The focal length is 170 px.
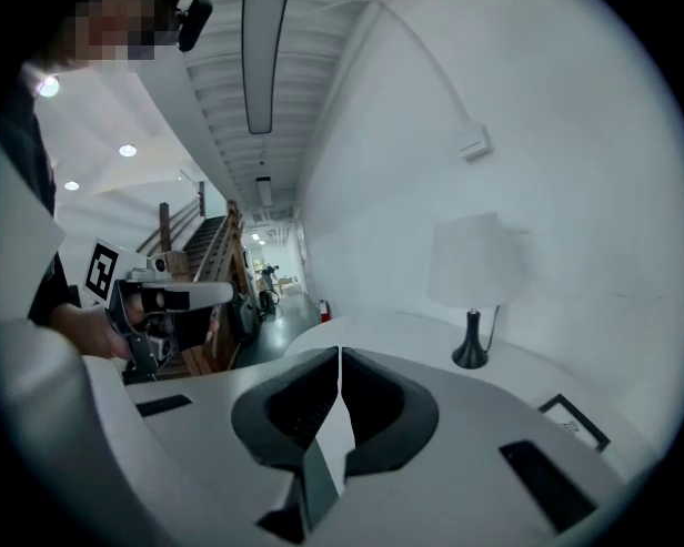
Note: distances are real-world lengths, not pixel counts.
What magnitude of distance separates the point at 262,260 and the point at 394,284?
4575 millimetres

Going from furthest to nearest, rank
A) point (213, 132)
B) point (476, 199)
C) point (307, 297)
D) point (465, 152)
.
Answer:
point (307, 297)
point (213, 132)
point (476, 199)
point (465, 152)

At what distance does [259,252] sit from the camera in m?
4.547

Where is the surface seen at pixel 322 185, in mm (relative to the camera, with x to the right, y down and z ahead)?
(-200, -905, 1591)

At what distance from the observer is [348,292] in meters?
1.522

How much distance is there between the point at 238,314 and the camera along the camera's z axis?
2.070 m

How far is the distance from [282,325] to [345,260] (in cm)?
197.6

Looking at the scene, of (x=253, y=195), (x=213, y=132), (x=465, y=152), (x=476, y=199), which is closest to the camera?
(x=465, y=152)

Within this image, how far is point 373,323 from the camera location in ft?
2.341

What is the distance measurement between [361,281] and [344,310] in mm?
591

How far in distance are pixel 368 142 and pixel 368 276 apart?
2.663ft

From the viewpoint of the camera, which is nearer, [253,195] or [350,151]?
[350,151]

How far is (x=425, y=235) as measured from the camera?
59.5cm

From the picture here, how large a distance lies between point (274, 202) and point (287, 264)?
196.6cm

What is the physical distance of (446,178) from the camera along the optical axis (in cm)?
44.6

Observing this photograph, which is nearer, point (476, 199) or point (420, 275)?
point (476, 199)

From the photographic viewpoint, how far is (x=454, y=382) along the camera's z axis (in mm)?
307

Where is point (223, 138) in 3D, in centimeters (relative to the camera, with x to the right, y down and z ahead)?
(-129.8, -147.4, 127.2)

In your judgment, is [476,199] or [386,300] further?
[386,300]

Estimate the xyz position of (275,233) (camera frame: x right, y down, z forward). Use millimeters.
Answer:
(-1899, -1143, 4532)

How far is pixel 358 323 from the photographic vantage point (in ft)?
2.449

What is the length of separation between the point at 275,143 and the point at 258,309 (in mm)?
2961

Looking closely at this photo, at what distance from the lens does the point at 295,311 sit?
11.238 feet
